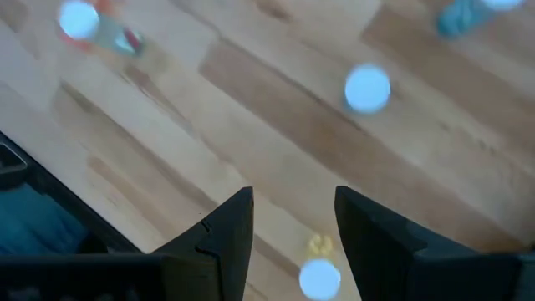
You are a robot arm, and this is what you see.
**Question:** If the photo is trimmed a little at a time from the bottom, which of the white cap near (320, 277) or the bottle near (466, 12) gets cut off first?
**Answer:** the white cap

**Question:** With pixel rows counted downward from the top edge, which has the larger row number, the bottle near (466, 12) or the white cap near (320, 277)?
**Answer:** the white cap

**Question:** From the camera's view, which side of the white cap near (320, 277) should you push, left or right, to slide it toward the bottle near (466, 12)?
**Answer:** left

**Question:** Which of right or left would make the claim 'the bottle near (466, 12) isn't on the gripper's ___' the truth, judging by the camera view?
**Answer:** left

